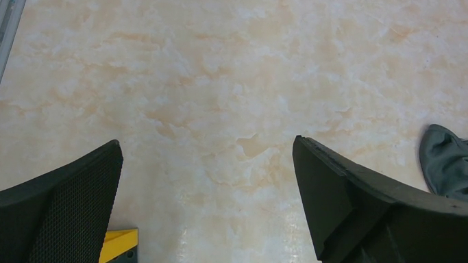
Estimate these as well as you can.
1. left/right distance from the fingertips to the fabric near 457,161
right: 0.342 m
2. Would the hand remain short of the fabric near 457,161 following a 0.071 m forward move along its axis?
yes
